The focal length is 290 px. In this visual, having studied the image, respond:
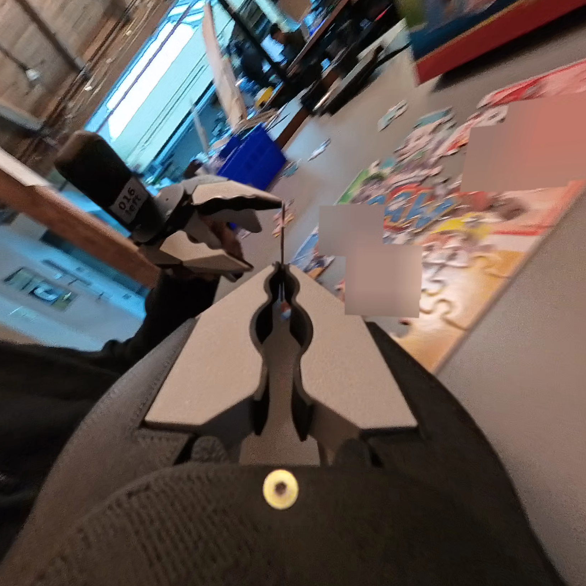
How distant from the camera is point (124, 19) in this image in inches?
178.33

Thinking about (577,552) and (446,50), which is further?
(446,50)

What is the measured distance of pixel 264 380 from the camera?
0.07 metres

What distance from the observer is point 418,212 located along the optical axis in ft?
0.76

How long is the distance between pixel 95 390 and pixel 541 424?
0.40m

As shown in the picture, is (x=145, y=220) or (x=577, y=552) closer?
(x=577, y=552)

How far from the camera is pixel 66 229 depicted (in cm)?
168.2

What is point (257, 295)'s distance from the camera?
10.6 cm

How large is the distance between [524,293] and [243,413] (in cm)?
14.4

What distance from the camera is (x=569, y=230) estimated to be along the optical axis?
0.468 ft

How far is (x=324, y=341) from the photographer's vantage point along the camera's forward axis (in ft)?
0.29

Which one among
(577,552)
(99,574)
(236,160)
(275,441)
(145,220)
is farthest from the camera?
(236,160)

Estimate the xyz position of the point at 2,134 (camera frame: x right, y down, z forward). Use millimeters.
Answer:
(-4220, -2276, 3971)

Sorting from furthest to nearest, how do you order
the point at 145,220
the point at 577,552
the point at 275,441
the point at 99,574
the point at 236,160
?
the point at 236,160 → the point at 145,220 → the point at 275,441 → the point at 577,552 → the point at 99,574

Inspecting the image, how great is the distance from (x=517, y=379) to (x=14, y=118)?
5.87m

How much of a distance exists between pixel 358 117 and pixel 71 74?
650.2 centimetres

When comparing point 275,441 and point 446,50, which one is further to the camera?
point 446,50

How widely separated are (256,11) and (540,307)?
20.890 ft

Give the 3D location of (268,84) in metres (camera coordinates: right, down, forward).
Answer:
(-0.390, -3.118, 4.280)

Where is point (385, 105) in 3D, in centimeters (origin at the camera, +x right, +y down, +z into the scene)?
(13.3, -27.3, 42.6)

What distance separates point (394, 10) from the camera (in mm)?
2246

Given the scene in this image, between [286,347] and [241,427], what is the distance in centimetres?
18.8

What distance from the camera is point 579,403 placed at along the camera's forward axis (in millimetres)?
107
